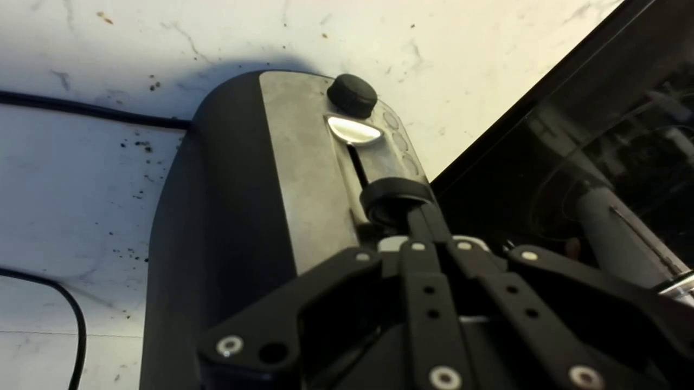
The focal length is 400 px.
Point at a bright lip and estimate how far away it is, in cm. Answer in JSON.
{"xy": [355, 131], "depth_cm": 22.1}
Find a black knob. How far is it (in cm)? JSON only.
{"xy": [352, 96], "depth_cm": 22.4}
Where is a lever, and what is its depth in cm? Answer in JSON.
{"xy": [396, 189], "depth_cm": 17.5}
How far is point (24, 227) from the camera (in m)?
0.298
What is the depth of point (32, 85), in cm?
22.3
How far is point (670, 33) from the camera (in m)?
0.308
